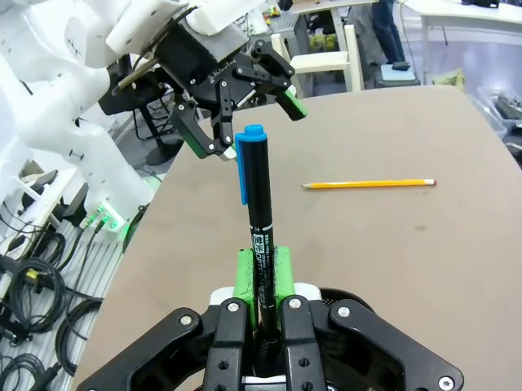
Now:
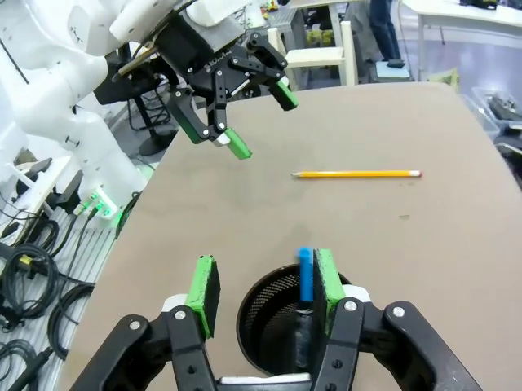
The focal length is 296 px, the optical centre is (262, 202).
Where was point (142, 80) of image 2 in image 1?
[146, 89]
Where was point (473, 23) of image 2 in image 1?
[476, 22]
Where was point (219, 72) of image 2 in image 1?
[224, 83]
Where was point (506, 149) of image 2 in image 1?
[514, 149]
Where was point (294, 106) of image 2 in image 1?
[303, 116]
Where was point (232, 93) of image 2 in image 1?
[237, 104]
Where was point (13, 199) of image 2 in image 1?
[19, 212]
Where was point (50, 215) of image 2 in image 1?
[57, 227]
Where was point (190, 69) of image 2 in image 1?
[193, 81]
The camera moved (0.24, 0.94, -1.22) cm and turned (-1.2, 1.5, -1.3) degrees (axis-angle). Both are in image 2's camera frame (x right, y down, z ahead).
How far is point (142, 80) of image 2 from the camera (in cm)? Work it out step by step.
Same point in image 1: (146, 89)
Lens distortion: too large to triangulate
Depth by eye: about 207.8 cm
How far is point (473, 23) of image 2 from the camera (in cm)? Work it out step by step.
Same point in image 1: (476, 22)
Lens distortion: too large to triangulate
Depth by eye: about 102.9 cm
